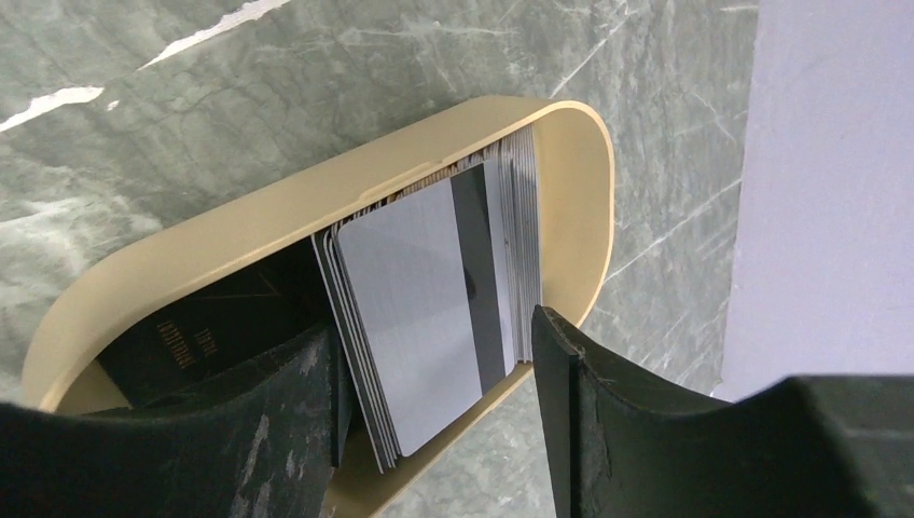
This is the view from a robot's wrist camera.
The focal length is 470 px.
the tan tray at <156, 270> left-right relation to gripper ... Left
